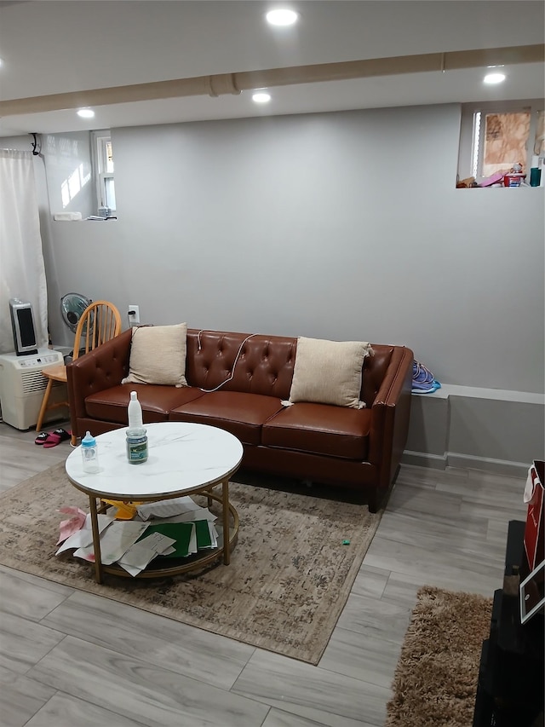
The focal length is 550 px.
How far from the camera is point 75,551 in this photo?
265 centimetres

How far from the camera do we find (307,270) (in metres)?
3.90

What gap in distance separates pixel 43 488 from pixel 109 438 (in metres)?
0.84

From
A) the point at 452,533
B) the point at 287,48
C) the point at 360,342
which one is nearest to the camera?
the point at 287,48

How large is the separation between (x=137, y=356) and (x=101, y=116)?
1687mm

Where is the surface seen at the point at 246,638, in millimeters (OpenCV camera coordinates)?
(-101, 1067, 2115)

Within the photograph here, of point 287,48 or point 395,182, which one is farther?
point 395,182

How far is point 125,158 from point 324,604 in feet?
11.7

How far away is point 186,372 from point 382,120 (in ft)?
7.15

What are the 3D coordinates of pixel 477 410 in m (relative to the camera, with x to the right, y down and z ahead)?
(1.31, 0.30, 3.50)

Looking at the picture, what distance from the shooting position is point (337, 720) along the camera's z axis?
69.8 inches

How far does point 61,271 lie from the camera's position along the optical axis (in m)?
4.78

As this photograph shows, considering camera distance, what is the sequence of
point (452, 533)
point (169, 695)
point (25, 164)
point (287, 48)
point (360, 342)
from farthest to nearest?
point (25, 164) → point (360, 342) → point (452, 533) → point (287, 48) → point (169, 695)

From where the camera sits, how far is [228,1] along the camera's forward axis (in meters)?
1.82

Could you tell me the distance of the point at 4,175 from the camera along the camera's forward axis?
174 inches

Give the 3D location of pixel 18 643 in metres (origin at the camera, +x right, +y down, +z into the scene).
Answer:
(-0.98, 1.08, 2.09)

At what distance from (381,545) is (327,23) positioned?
91.1 inches

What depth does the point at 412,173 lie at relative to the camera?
11.6ft

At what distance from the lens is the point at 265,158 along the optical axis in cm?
387

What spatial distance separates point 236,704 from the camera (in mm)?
1832

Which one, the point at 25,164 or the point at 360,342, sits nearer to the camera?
the point at 360,342

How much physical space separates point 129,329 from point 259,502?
1.91 meters

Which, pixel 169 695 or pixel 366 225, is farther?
pixel 366 225
